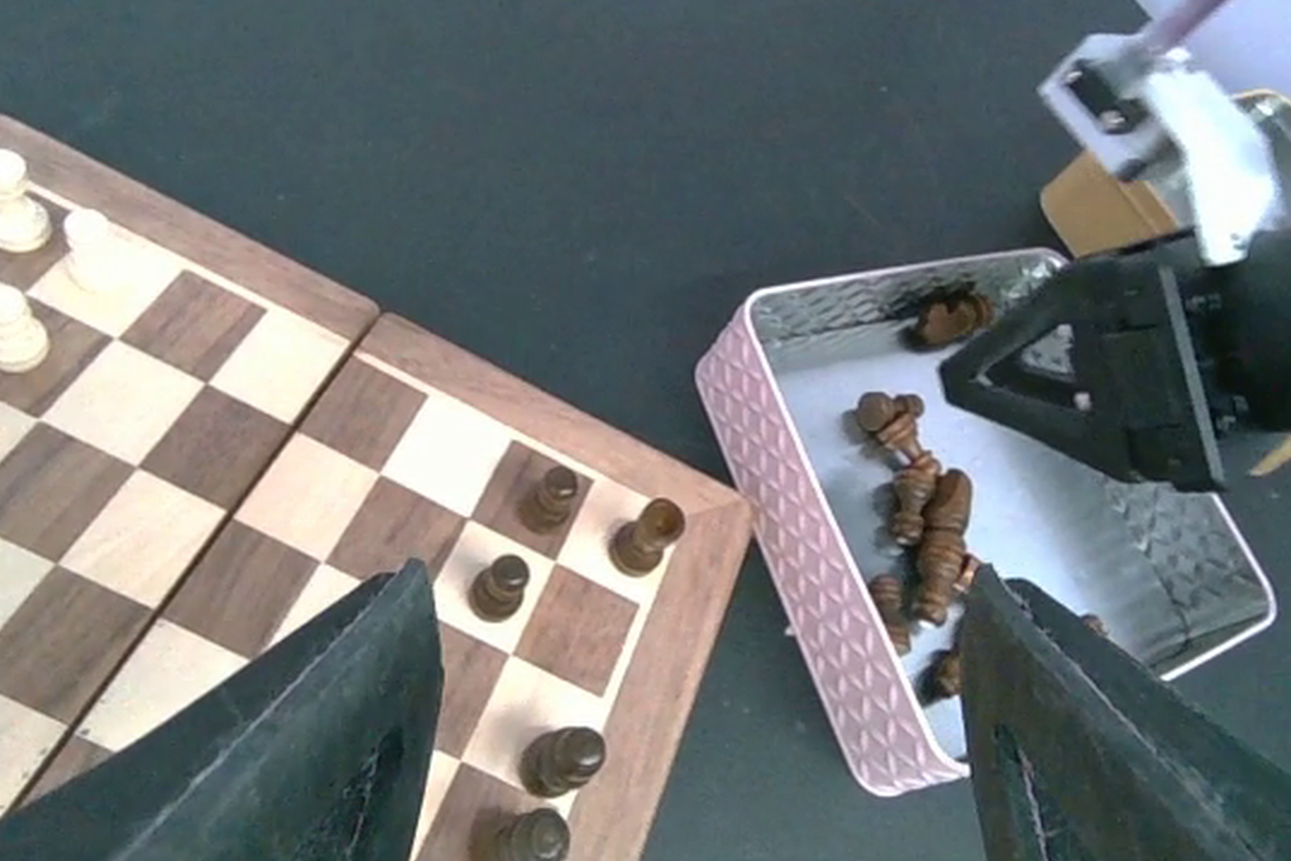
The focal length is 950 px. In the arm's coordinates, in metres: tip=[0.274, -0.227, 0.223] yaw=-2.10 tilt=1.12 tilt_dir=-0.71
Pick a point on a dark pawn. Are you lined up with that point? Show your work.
Dark pawn: at (563, 758)
Spot straight below the gripper: (443, 847)
Error right in the image ≈ 0.021 m
Error up in the image ≈ 0.017 m
Image right, in the arm's axes = (cos(yaw), sin(yaw)) = (cos(-2.10), sin(-2.10)) = (-0.505, -0.863)
Image up, in the arm's axes = (-sin(yaw), cos(yaw)) = (0.863, -0.505)
Move = error right × image right + error up × image up = 0.021 × (-0.505, -0.863) + 0.017 × (0.863, -0.505) = (0.004, -0.027) m
New position = tip + move = (0.274, -0.227) + (0.004, -0.027) = (0.278, -0.254) m
Length of the move = √(0.004² + (-0.027)²) = 0.027 m
Lined up (within 0.02 m)? 0.027 ≥ 0.02, so no
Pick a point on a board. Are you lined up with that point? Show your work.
Board: at (114, 453)
Spot straight below the gripper: (443, 847)
Error right in the image ≈ -0.108 m
Error up in the image ≈ 0.090 m
Image right, in the arm's axes = (cos(yaw), sin(yaw)) = (cos(-2.10), sin(-2.10)) = (-0.505, -0.863)
Image up, in the arm's axes = (-sin(yaw), cos(yaw)) = (0.863, -0.505)
Move = error right × image right + error up × image up = -0.108 × (-0.505, -0.863) + 0.090 × (0.863, -0.505) = (0.132, 0.048) m
New position = tip + move = (0.274, -0.227) + (0.132, 0.048) = (0.406, -0.179) m
Length of the move = √(0.132² + 0.048²) = 0.140 m
Lined up (within 0.02 m)? 0.140 ≥ 0.02, so no
